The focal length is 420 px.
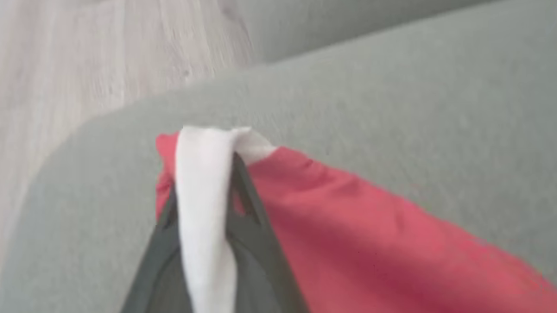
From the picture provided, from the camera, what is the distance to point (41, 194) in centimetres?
27.9

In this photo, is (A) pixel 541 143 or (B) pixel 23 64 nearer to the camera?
(A) pixel 541 143

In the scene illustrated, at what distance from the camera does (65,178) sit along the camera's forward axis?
0.28 m

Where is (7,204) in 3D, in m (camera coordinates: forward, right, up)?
(0.692, -0.480, -0.089)

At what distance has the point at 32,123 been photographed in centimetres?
78.8

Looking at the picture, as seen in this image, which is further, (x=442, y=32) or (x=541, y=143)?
(x=442, y=32)

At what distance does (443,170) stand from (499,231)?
0.04m

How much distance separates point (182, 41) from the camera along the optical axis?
2.830 feet

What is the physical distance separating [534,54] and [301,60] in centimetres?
14.0

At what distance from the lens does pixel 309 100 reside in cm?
27.8

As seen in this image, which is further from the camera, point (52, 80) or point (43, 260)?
point (52, 80)

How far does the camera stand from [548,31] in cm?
28.2

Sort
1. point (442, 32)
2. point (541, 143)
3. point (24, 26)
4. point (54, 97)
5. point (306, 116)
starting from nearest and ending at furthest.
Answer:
point (541, 143) → point (306, 116) → point (442, 32) → point (54, 97) → point (24, 26)

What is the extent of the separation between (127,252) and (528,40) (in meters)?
0.27

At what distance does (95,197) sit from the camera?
262mm

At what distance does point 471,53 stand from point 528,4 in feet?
0.22

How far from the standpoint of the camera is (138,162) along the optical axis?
0.27 m

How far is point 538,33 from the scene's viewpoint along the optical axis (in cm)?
28.3

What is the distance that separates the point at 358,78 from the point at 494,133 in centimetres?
8.4

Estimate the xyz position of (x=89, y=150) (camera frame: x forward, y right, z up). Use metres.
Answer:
(0.292, -0.137, 0.004)

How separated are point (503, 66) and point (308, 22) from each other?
0.22 meters

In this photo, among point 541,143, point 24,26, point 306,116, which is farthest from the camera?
point 24,26

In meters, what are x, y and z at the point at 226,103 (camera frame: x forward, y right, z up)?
(0.290, -0.036, 0.037)
